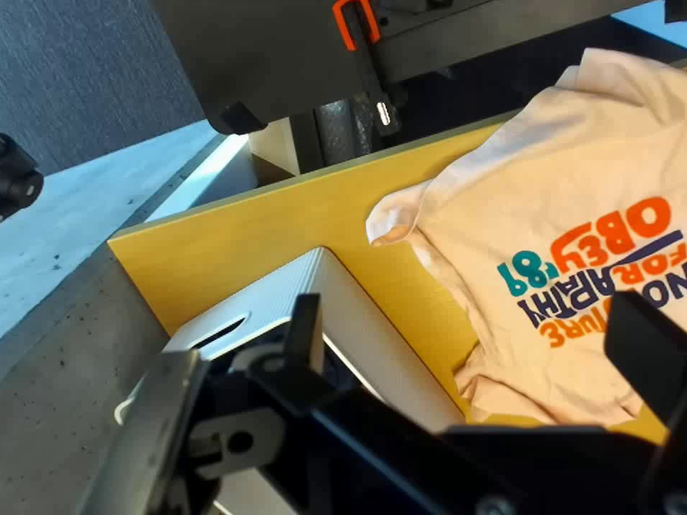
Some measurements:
For the surface at [98, 191] versus the surface at [52, 164], closer to the camera is the surface at [98, 191].
For the surface at [559, 413] versus the surface at [19, 36], closer to the camera is the surface at [559, 413].
For the surface at [208, 89] versus the surface at [66, 151], closer to the camera is the surface at [208, 89].
In camera coordinates, the surface at [120, 131] has a depth of 1.48 m.
The Euclidean distance from the surface at [66, 151] to the surface at [52, 164] measures 0.07 m.
The segment joining the surface at [98, 191] and the surface at [120, 131] has a length of 0.46 m.
